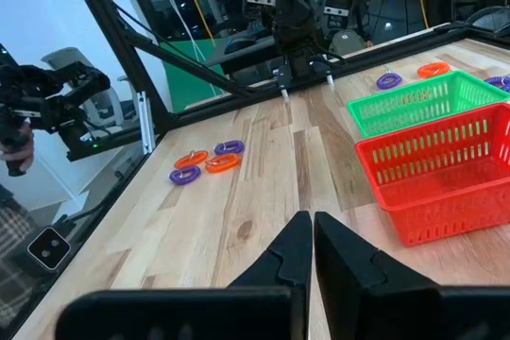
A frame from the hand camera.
Along the gripper frame's vertical axis, how far is the green basket at (454, 93) from where the gripper points?
=> up: 1.2 centimetres
Horizontal alignment with the orange keychain at (223, 161) requires moving which way, left or right?
=> left
Along the gripper's pointing direction, would the green basket at (454, 93) lie beyond a 50 centimetres advance? Write 1 for yes and 0 for no.
=> 0
How far ahead of the fingertips is the purple spring keychain at (183, 176), measured along the gripper's pointing direction?
=> approximately 38.4 centimetres
How far ahead of your fingertips is the orange keychain at (223, 161), counting only the way the gripper faces?
=> approximately 39.2 centimetres
Tell me whether the purple spring keychain at (183, 176) is left or right of the end effector.
=> left
